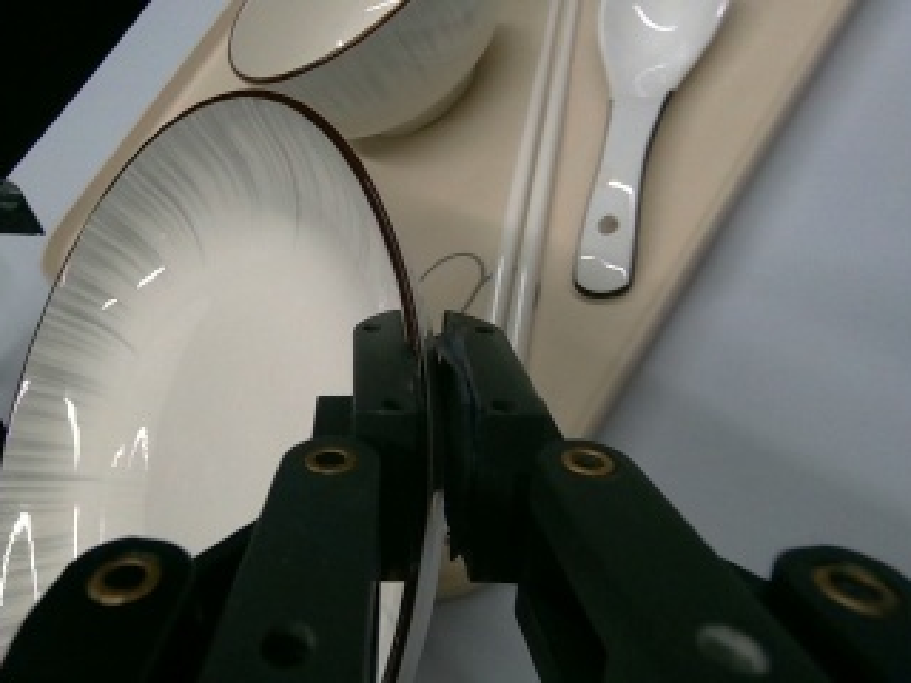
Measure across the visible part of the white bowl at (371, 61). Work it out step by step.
Real size ≈ 9.4 cm
Edges: (234, 69), (474, 69)
Size in the image = 474 - 234 = 240 px
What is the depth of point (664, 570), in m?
0.054
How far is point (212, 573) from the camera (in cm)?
6.6
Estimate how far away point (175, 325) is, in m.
0.218
